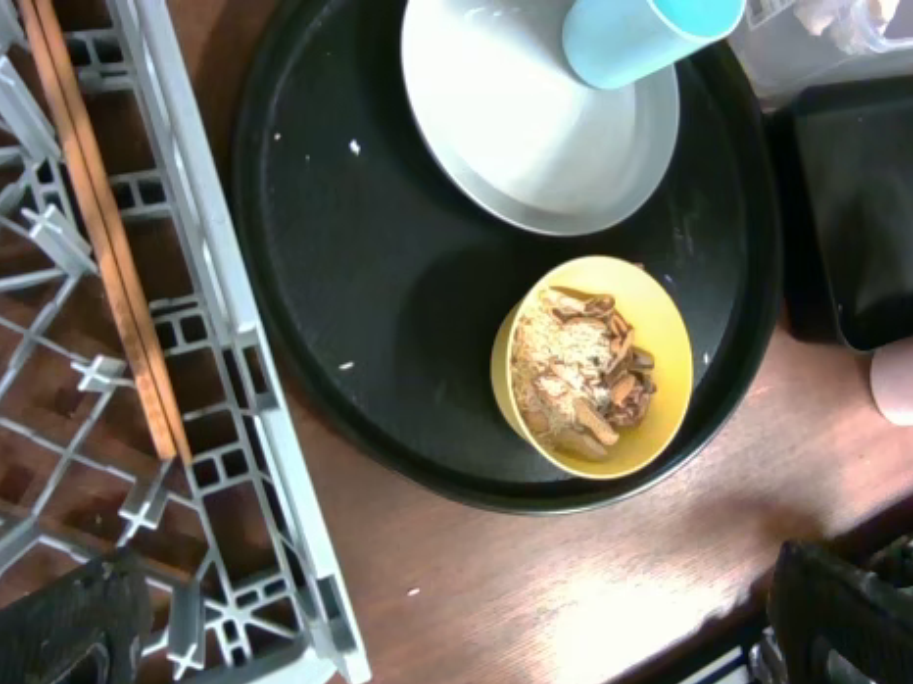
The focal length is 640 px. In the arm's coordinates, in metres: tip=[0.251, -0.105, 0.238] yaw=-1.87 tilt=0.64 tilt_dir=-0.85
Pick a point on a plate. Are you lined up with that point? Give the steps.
Plate: pixel (551, 147)
Where the gripper would land if lowered vertically: (311, 475)
Gap right in the picture ≈ 0.154 m
Gap up in the picture ≈ 0.186 m
Picture right, in the arm's axes = (cos(yaw), sin(yaw)) = (cos(-1.87), sin(-1.87)) = (-0.295, -0.956)
Picture up, in the arm's axes = (-sin(yaw), cos(yaw)) = (0.956, -0.295)
Move = gap right · picture right + gap up · picture up = 0.154 · (-0.295, -0.956) + 0.186 · (0.956, -0.295) = (0.132, -0.202) m
New position = tip + move = (0.251, -0.105) + (0.132, -0.202) = (0.383, -0.307) m
Distance to move = √(0.132² + (-0.202)²) = 0.241 m
Lined up (within 0.02 m)? 0.241 ≥ 0.02, so no
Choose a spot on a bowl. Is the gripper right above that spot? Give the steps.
Bowl: pixel (600, 275)
Where the gripper would land if lowered vertically: (311, 475)
Gap right in the picture ≈ 0.169 m
Gap up in the picture ≈ 0.101 m
Picture right, in the arm's axes = (cos(yaw), sin(yaw)) = (cos(-1.87), sin(-1.87)) = (-0.295, -0.956)
Picture up, in the arm's axes = (-sin(yaw), cos(yaw)) = (0.956, -0.295)
Move = gap right · picture right + gap up · picture up = 0.169 · (-0.295, -0.956) + 0.101 · (0.956, -0.295) = (0.047, -0.191) m
New position = tip + move = (0.251, -0.105) + (0.047, -0.191) = (0.298, -0.296) m
Distance to move = √(0.047² + (-0.191)²) = 0.197 m
Lined up (within 0.02 m)? 0.197 ≥ 0.02, so no
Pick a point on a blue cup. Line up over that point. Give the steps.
Blue cup: pixel (629, 38)
Where the gripper would land if lowered vertically: (311, 475)
Gap right in the picture ≈ 0.166 m
Gap up in the picture ≈ 0.224 m
Picture right, in the arm's axes = (cos(yaw), sin(yaw)) = (cos(-1.87), sin(-1.87)) = (-0.295, -0.956)
Picture up, in the arm's axes = (-sin(yaw), cos(yaw)) = (0.956, -0.295)
Move = gap right · picture right + gap up · picture up = 0.166 · (-0.295, -0.956) + 0.224 · (0.956, -0.295) = (0.165, -0.225) m
New position = tip + move = (0.251, -0.105) + (0.165, -0.225) = (0.416, -0.330) m
Distance to move = √(0.165² + (-0.225)²) = 0.279 m
Lined up before the move (within 0.02 m)? 0.279 ≥ 0.02, so no
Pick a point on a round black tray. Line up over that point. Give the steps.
Round black tray: pixel (390, 273)
Where the gripper would land if lowered vertically: (311, 475)
Gap right in the picture ≈ 0.054 m
Gap up in the picture ≈ 0.098 m
Picture right, in the arm's axes = (cos(yaw), sin(yaw)) = (cos(-1.87), sin(-1.87)) = (-0.295, -0.956)
Picture up, in the arm's axes = (-sin(yaw), cos(yaw)) = (0.956, -0.295)
Move = gap right · picture right + gap up · picture up = 0.054 · (-0.295, -0.956) + 0.098 · (0.956, -0.295) = (0.078, -0.081) m
New position = tip + move = (0.251, -0.105) + (0.078, -0.081) = (0.329, -0.186) m
Distance to move = √(0.078² + (-0.081)²) = 0.112 m
Lined up before the move (within 0.02 m)? 0.112 ≥ 0.02, so no
